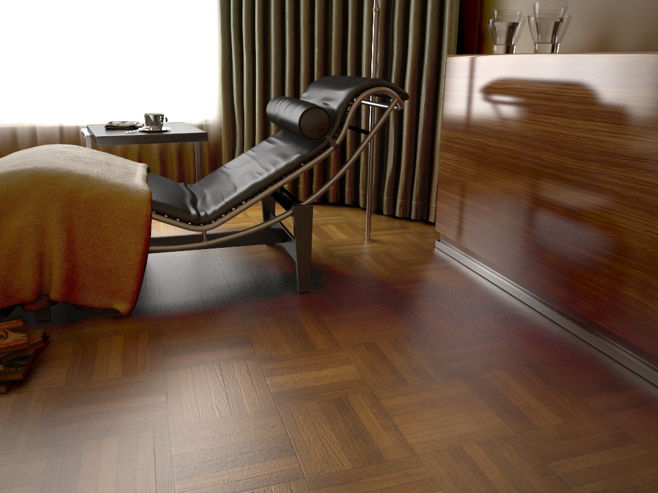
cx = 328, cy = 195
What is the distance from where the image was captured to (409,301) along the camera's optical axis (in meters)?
2.09

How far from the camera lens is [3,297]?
5.99ft

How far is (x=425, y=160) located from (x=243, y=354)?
1.69 metres

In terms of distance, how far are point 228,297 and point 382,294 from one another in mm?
577

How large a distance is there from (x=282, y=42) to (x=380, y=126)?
1473 millimetres

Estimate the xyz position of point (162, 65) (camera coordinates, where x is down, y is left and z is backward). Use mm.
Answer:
(-822, 1050, -3575)

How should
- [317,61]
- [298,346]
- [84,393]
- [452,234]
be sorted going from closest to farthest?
[84,393]
[298,346]
[452,234]
[317,61]

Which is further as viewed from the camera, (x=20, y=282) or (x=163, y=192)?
(x=163, y=192)

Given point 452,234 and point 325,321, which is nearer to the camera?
point 325,321

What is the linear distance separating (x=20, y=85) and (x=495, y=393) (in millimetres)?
3125

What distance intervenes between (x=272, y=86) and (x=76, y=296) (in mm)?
1884

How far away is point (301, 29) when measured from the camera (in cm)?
328

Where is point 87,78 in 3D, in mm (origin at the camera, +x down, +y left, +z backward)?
(-711, 1467, -3450)

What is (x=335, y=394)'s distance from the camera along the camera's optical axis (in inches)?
58.8

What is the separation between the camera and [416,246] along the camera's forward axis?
2.73 m

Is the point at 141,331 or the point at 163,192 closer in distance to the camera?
the point at 141,331

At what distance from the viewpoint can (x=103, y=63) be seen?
136 inches

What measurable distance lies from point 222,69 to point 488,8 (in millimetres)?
1630

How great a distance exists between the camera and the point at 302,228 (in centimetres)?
209

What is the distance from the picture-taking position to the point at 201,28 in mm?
3601

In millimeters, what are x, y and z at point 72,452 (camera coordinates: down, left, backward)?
(569, 568, -1256)

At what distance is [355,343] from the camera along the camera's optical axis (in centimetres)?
177

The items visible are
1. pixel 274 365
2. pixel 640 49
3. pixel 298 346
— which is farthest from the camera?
pixel 640 49
